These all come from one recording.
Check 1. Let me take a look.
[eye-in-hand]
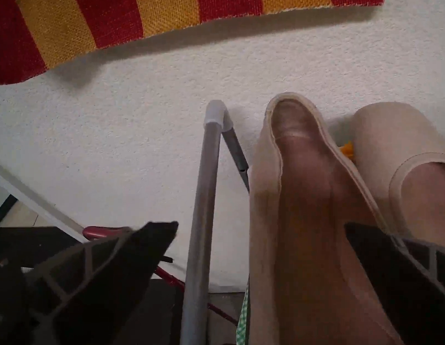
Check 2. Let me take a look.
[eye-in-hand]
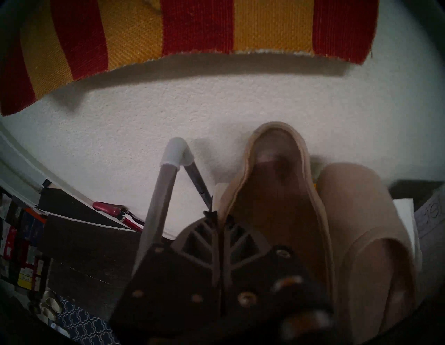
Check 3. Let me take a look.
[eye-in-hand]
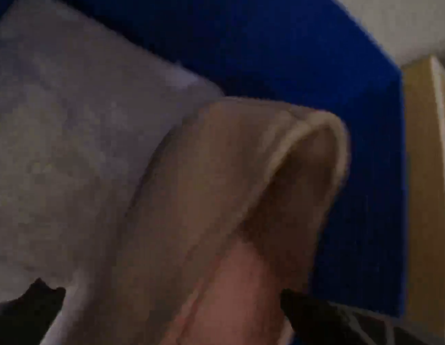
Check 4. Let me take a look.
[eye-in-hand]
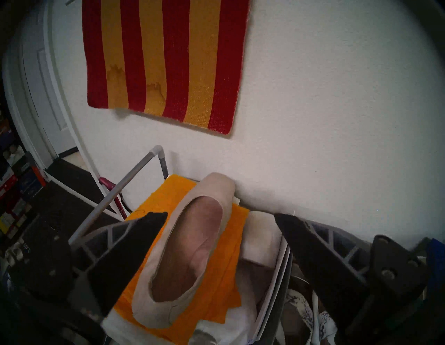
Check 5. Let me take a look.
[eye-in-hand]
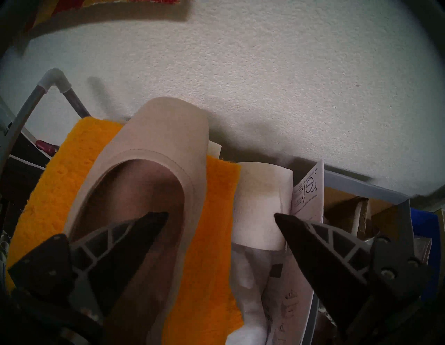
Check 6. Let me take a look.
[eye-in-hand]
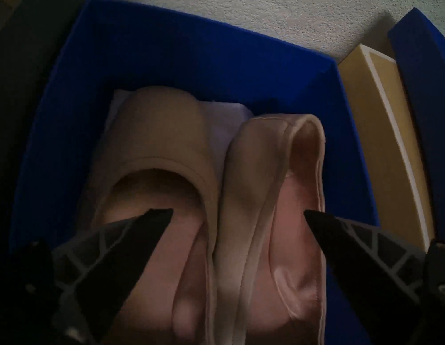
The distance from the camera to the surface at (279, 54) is 0.14 meters.
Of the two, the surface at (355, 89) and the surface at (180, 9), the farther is the surface at (180, 9).
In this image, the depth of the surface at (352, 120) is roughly 0.13 meters.
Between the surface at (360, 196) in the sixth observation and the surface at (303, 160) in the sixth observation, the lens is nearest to the surface at (360, 196) in the sixth observation.
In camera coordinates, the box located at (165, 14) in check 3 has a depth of 0.15 meters.
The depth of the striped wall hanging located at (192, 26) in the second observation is 0.10 meters.
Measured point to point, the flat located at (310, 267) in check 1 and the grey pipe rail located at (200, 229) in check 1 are 0.07 meters apart.
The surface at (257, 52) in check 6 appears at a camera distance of 0.14 meters.
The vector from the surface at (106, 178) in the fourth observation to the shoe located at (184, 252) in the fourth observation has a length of 0.62 meters.
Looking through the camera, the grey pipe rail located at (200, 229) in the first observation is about 0.17 meters away.
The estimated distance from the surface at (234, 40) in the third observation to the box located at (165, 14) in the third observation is 0.03 meters.
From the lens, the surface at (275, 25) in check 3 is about 0.15 meters away.
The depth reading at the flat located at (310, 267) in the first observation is 0.15 meters.
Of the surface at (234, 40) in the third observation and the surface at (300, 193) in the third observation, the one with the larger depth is the surface at (234, 40) in the third observation.
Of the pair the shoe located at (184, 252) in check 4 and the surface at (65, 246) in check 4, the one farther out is the shoe located at (184, 252) in check 4.
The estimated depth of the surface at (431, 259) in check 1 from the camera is 0.07 meters.
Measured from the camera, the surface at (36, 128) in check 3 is 0.14 meters away.
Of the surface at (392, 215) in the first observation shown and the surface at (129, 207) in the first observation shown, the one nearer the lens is the surface at (392, 215) in the first observation shown.
